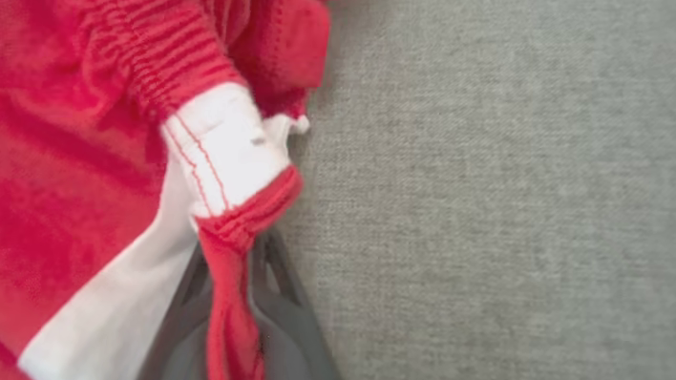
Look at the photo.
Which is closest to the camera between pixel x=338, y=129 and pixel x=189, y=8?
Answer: Pixel x=189, y=8
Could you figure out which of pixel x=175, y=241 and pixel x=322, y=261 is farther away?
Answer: Pixel x=322, y=261
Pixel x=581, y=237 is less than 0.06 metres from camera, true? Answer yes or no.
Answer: No
